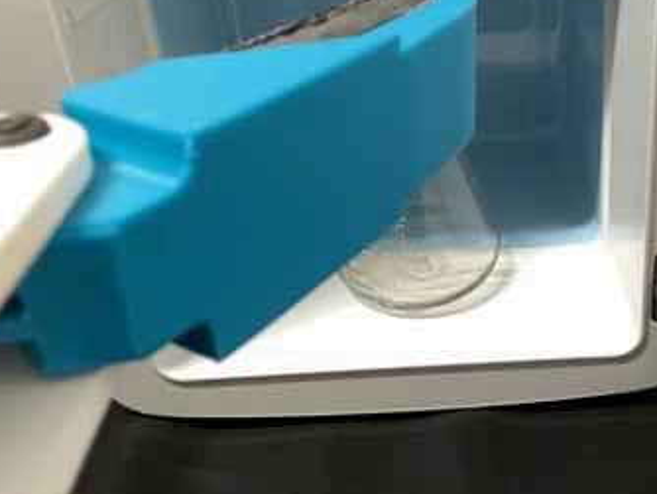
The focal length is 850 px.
### how far is it pixel (543, 343) to pixel (294, 400)
Give it in centimetres.
11 cm

### Could you tell me how far apart pixel (235, 26) and pixel (392, 361) really are (centimetres)?
17 cm

### Pixel (392, 361) closer than 70 cm to the lens?
yes

### Is pixel (294, 400) nearer than 30 cm to the camera or not?
no

### Range to pixel (235, 26) (centimetres)?
40 cm

